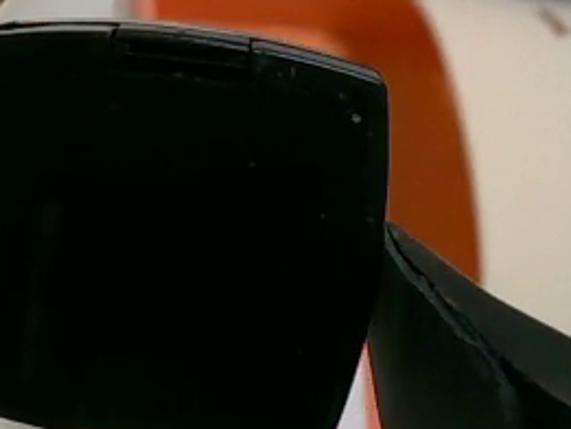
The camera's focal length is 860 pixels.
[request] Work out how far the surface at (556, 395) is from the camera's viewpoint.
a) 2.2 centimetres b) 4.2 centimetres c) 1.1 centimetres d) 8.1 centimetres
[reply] d) 8.1 centimetres
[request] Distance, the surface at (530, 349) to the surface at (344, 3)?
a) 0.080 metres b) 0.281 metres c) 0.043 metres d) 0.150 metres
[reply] b) 0.281 metres
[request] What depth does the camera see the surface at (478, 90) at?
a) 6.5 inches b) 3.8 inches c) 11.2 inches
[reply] c) 11.2 inches
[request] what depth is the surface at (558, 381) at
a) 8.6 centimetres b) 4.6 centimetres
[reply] a) 8.6 centimetres
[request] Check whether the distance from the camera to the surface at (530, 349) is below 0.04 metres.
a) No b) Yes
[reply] a) No
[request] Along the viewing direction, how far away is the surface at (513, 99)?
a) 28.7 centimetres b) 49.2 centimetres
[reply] a) 28.7 centimetres
